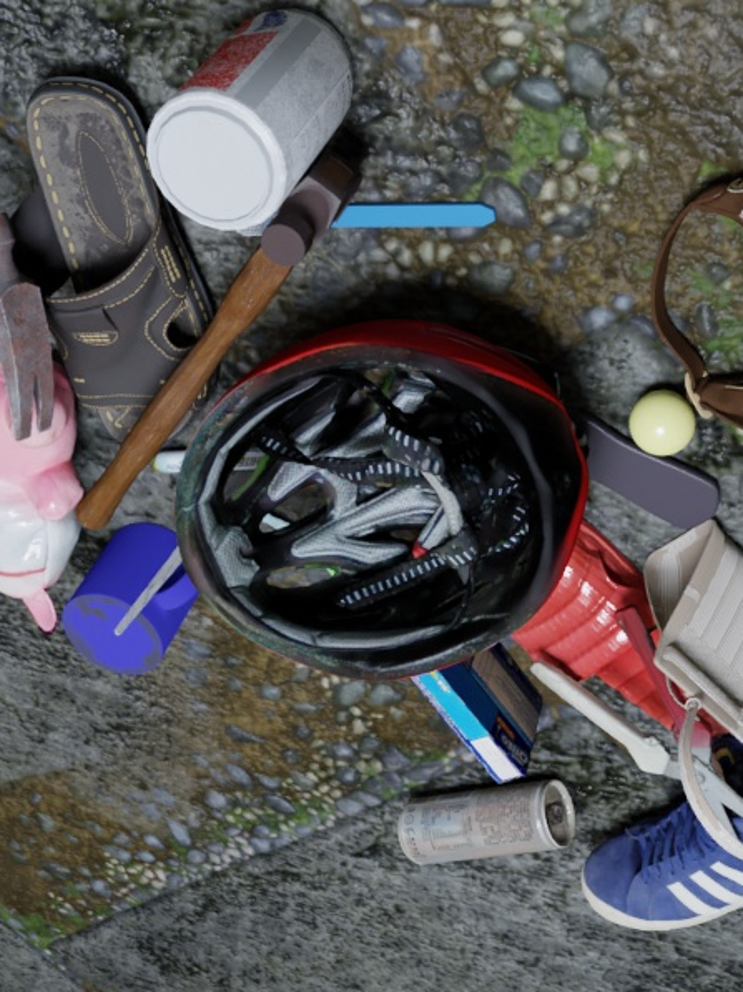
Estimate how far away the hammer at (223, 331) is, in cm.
93.5
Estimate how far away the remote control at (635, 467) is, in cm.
98.2
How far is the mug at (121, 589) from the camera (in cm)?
113.5
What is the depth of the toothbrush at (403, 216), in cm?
92.4
